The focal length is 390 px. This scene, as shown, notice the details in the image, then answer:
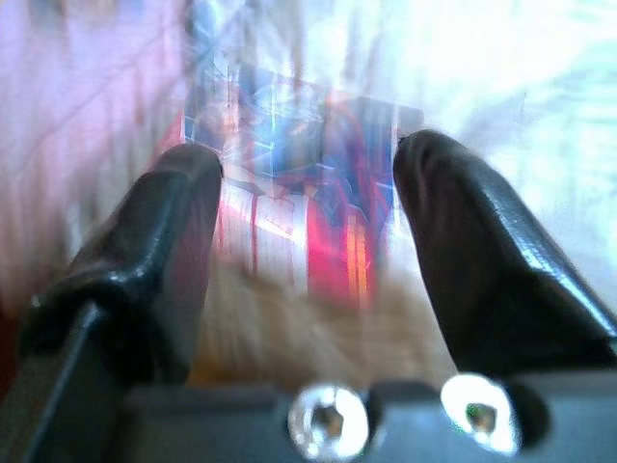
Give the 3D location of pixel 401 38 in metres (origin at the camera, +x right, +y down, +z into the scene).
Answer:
(0.118, -0.234, 0.476)

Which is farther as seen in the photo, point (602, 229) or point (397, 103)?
point (397, 103)

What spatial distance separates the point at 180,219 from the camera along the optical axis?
64 millimetres

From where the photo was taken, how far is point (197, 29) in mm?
452

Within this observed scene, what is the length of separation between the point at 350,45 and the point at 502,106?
0.193 metres

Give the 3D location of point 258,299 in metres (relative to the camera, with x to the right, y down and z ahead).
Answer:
(-0.041, 0.063, 0.328)

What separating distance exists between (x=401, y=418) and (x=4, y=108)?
51.3 centimetres

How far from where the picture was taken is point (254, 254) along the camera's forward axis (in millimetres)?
341

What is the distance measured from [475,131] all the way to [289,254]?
237mm

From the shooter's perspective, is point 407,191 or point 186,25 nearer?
point 407,191

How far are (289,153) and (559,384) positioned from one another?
14.04 inches

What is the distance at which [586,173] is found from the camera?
36.9cm

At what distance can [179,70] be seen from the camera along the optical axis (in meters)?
0.434

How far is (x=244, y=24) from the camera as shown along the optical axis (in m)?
0.452

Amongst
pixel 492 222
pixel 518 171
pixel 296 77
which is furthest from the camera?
pixel 296 77

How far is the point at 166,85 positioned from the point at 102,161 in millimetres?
112

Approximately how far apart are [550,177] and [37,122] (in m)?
0.527

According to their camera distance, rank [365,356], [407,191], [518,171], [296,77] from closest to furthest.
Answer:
[407,191] → [365,356] → [518,171] → [296,77]

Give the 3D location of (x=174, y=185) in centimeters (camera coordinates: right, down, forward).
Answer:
(-2.3, -0.7, 6.8)

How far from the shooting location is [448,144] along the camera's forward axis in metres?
0.080

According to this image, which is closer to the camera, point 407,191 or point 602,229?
point 407,191

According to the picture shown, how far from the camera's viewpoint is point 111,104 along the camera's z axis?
414mm

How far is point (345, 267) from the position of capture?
1.088 feet
